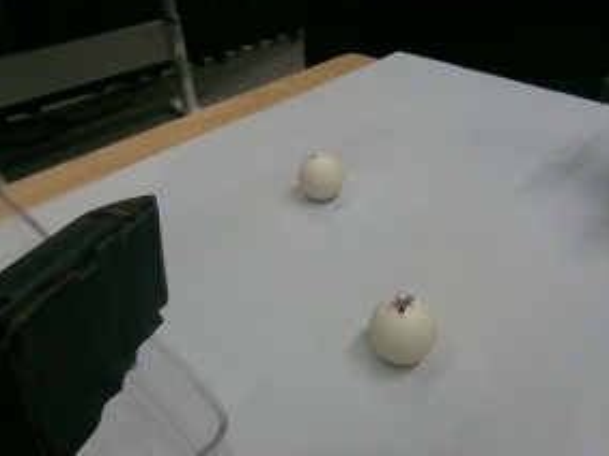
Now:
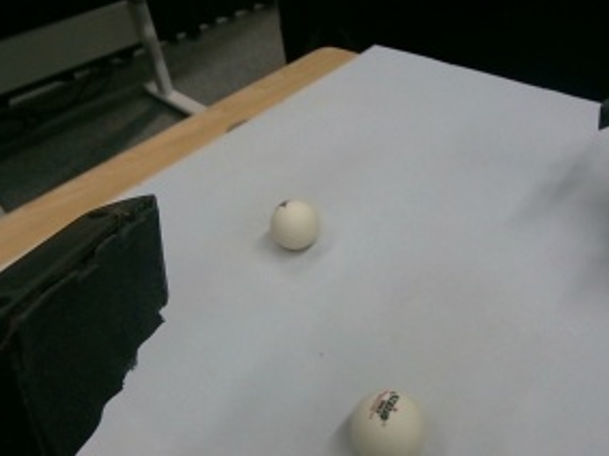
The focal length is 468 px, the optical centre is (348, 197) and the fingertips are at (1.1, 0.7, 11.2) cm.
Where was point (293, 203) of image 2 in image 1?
[322, 156]
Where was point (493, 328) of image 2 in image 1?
[502, 269]
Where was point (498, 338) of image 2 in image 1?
[506, 277]
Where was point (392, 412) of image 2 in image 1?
[408, 308]
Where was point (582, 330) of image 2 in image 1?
[585, 276]
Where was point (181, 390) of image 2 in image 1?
[211, 304]
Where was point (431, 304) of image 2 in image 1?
[445, 247]
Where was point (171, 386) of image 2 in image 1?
[201, 301]
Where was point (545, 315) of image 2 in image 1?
[551, 262]
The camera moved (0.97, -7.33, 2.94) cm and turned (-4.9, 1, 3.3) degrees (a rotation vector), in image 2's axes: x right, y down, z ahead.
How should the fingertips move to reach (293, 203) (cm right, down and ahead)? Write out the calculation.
Match in image 1: (322, 156)
Lens distortion: small
Corrected for the turn = (322, 156) rotated by (4.9, -1, -3.3) degrees = (310, 117)
Disparity in y = 117 - 203 = -86 px
Pixels from centre = 117 - 197 = -80 px
Depth = (focal length * move down - pixels from centre * move ahead) / disparity = (468 * (-7.33) - (-80) * 2.94) / (-86) = (-3430.44 - (-235.2)) / (-86) = -3195.24 / (-86) = 37.2 cm
Right of the camera = (x - centre x) * depth / focal length = (293 - 348) * 37.2 / 468 = -4.4 cm
Down from the camera = (y - centre y) * depth / focal length = (203 - 197) * 37.2 / 468 = 0.5 cm
From the fingertips = (right, down, depth) - fingertips = (-4.4, 0.5, 37.2) - (1.1, 0.7, 11.2) = (-5.5, -0.2, 26.0) cm
Would closing now pinch that exact spot? no
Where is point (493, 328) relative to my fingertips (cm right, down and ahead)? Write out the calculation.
Match in image 1: (502, 269)
Lens distortion: small
Corrected for the turn = (502, 269) rotated by (4.9, -1, -3.3) degrees = (494, 220)
Disparity in y = 220 - 328 = -108 px
Pixels from centre = 220 - 197 = 23 px
Depth = (focal length * move down - pixels from centre * move ahead) / disparity = (468 * (-7.33) - 23 * 2.94) / (-108) = (-3430.44 - 67.62) / (-108) = -3498.06 / (-108) = 32.4 cm
Right of the camera = (x - centre x) * depth / focal length = (493 - 348) * 32.4 / 468 = 10.0 cm
Down from the camera = (y - centre y) * depth / focal length = (328 - 197) * 32.4 / 468 = 9.1 cm
From the fingertips = (right, down, depth) - fingertips = (10.0, 9.1, 32.4) - (1.1, 0.7, 11.2) = (8.9, 8.4, 21.2) cm
Would closing now pinch that exact spot? no
